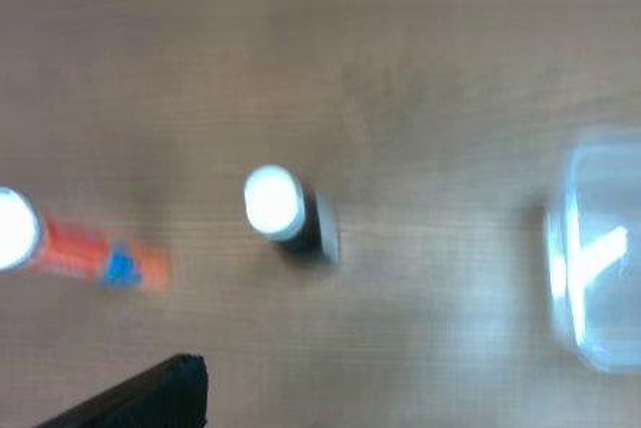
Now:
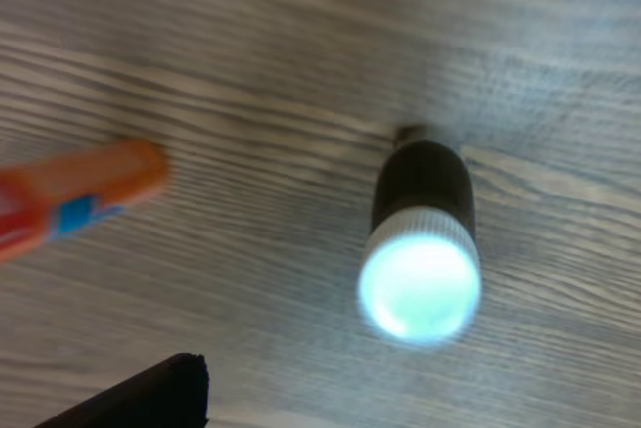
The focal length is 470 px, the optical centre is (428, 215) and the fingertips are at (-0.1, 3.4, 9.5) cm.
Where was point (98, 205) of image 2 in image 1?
[135, 265]
